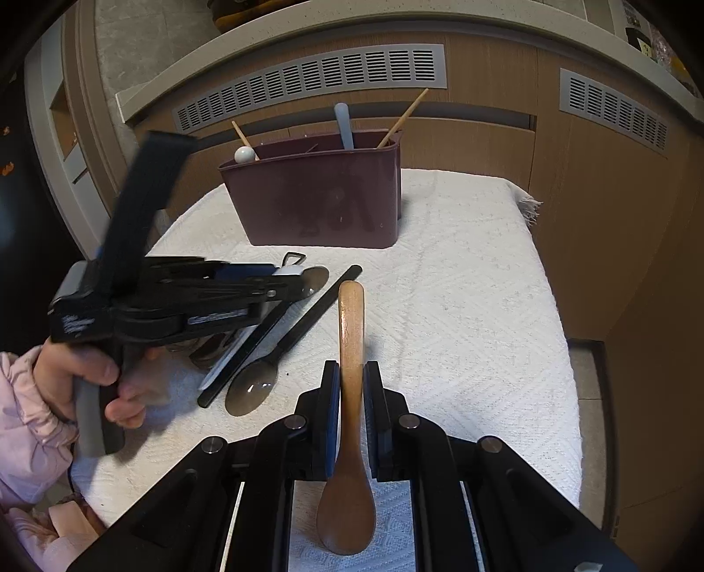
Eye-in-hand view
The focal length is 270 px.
**Question:** Depth estimate for the caddy at pixel <317, 203>, please. Give it in cm. No need to be exact. Don't use digits.
**Answer:** Twenty-five centimetres

**Question:** From where this photo was taken, how far away is point <288, 201>? Give it in cm. No need to be exact. Don't use digits.
**Answer:** Twenty-five centimetres

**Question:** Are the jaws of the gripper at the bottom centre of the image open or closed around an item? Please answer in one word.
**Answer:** Closed

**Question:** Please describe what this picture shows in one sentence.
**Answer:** A gripper holds a wooden spoon above a table covered with a white cloth, on which other utensils and a dark purple container rest, while a person's hand holds another black gripper on the left.

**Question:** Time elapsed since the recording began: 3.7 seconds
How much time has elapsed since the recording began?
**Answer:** The time elapsed since the recording began is 3.7 seconds.

**Question:** Tell me the distance between the camera and the wooden spoon at pixel <350, 396>. Give it in cm. No need to be exact. Don't use digits.
**Answer:** Twelve centimetres

**Question:** For point <491, 142> and point <204, 138>, whose distance to the camera is larger?
**Answer:** Point <204, 138>

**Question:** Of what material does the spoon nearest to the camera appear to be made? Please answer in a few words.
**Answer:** Smooth brown wood

